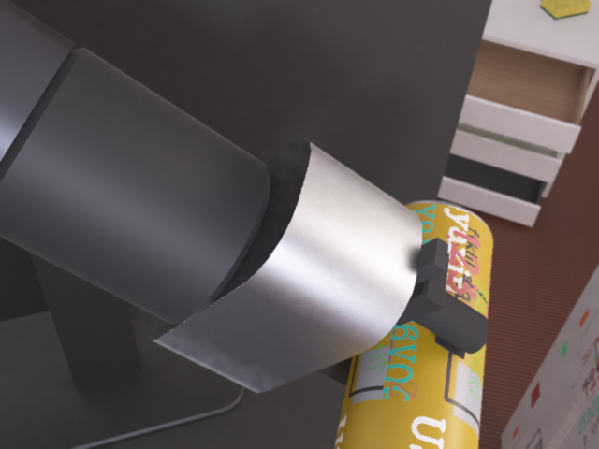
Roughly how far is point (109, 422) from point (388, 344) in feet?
1.225

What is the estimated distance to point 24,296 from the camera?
0.534 m

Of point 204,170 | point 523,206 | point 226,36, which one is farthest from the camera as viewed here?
point 523,206

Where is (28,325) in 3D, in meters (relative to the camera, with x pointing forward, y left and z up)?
(0.634, 0.242, -0.090)

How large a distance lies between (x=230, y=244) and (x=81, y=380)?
16.28 inches

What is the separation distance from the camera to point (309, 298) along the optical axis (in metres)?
0.222

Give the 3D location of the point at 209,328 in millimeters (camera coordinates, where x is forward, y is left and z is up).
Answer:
(250, 32, -37)

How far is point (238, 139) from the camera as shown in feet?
1.607

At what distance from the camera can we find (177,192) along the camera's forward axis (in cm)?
22.0

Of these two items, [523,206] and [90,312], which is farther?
[523,206]

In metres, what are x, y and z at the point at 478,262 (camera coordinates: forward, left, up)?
(0.301, -0.076, -0.016)

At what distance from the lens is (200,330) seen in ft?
0.827

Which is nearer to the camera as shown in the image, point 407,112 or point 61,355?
point 407,112

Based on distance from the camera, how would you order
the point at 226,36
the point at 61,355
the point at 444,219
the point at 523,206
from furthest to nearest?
the point at 523,206
the point at 61,355
the point at 226,36
the point at 444,219

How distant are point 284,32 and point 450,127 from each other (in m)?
0.173

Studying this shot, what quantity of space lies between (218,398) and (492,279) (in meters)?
1.242

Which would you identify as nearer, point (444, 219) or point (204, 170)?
point (204, 170)

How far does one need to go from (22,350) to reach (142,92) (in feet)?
1.499

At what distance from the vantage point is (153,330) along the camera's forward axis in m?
0.275

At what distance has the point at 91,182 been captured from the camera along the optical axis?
0.688 ft

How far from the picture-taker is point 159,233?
0.219 meters

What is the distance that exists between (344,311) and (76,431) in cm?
41.7

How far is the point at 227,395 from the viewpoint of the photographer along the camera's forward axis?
0.598m
